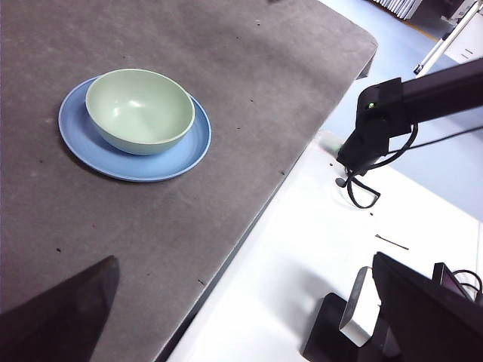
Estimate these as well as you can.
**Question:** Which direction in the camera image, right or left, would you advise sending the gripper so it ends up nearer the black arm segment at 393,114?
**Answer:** Right

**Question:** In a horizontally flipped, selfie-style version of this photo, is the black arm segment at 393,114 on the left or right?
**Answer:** Left

